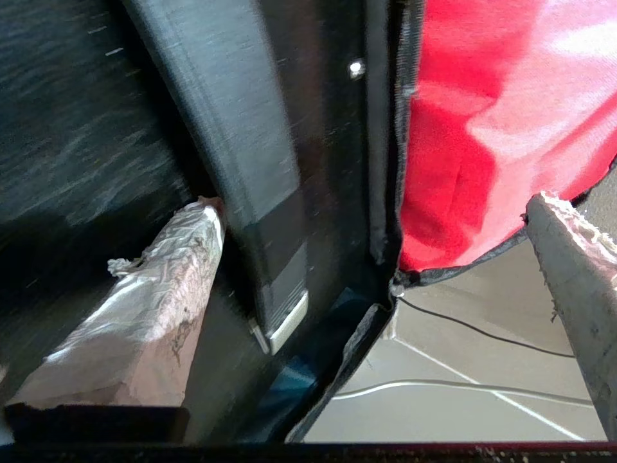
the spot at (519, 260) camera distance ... 44.5 cm.
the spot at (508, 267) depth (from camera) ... 46.2 cm.
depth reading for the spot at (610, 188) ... 31.9 cm.
